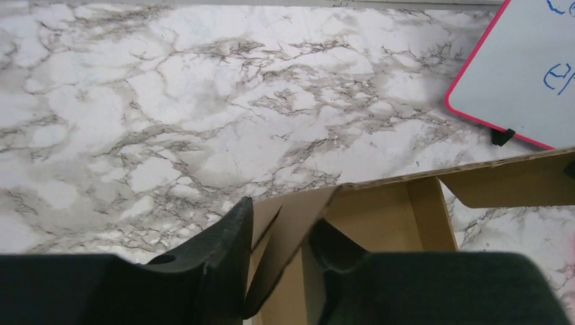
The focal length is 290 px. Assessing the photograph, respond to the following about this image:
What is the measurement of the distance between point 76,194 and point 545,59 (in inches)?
25.77

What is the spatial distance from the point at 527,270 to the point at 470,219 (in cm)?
50.0

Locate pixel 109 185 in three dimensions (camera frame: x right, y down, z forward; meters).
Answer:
(-0.215, 0.023, 0.346)

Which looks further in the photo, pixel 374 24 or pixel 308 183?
pixel 374 24

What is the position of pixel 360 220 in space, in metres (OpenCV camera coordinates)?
(0.094, 0.073, 0.393)

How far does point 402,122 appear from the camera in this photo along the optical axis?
0.47 metres

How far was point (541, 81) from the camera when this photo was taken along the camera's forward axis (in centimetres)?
44.0

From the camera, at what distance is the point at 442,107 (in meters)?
0.50

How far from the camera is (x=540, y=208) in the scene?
1.630 ft

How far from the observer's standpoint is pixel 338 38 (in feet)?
1.58

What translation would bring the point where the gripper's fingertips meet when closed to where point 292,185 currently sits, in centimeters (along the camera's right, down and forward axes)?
(1.0, 0.8, 25.2)

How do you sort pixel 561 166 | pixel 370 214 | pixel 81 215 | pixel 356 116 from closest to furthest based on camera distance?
pixel 561 166, pixel 81 215, pixel 370 214, pixel 356 116

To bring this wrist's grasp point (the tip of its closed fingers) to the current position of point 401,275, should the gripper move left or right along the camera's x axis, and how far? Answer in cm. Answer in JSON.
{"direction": "right", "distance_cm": 2.0}

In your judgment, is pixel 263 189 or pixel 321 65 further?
pixel 321 65

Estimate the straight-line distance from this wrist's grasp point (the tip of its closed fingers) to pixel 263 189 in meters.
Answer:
0.24

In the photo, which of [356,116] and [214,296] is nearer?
[214,296]

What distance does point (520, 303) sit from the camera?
31 millimetres

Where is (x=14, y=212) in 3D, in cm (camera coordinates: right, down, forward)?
(-30.1, 5.1, 31.7)

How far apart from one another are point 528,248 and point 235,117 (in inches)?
19.97

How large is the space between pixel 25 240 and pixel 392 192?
17.31 inches

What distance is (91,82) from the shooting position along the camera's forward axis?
0.37m

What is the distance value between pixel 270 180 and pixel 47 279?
0.36m

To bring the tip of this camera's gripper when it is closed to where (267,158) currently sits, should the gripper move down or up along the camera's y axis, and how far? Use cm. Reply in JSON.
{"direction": "up", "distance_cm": 3.0}

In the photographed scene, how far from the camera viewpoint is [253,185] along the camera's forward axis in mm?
388

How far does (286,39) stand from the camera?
1.495ft

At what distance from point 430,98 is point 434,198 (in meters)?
0.20

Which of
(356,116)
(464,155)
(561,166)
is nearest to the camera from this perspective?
(561,166)
